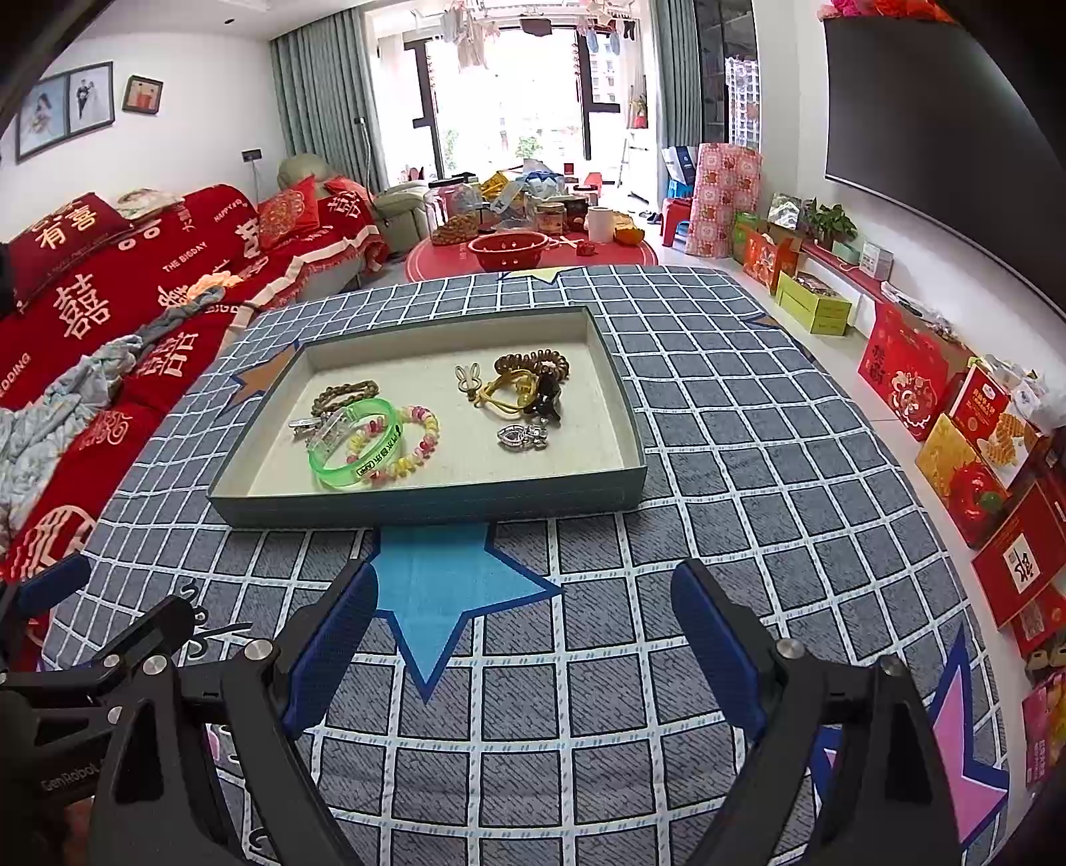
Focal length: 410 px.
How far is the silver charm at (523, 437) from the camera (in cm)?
28.4
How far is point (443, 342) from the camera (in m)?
0.38
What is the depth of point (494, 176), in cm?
141.5
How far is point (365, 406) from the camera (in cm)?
29.8
